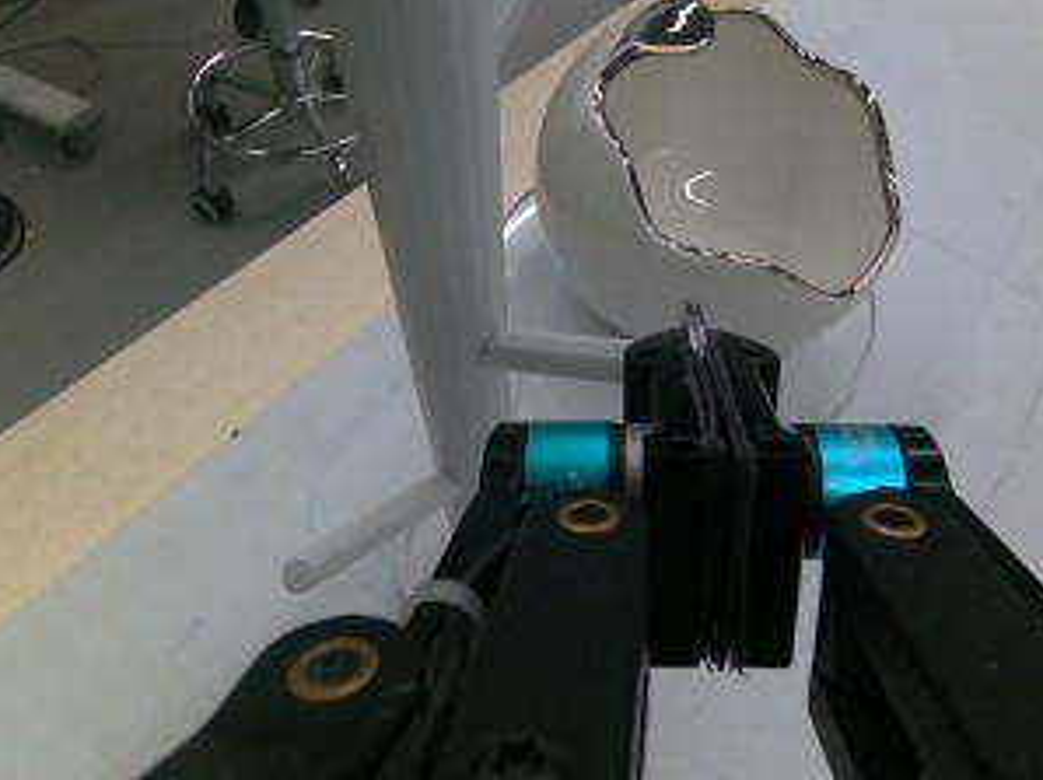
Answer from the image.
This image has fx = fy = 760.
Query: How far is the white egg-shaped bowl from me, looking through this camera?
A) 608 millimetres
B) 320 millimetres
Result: B)
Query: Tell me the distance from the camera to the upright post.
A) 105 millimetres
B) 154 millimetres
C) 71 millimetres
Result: A)
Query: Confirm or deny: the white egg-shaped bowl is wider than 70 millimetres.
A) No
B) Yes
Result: B)
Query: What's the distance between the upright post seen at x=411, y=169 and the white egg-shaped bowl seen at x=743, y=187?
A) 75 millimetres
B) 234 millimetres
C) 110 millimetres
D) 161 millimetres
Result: B)
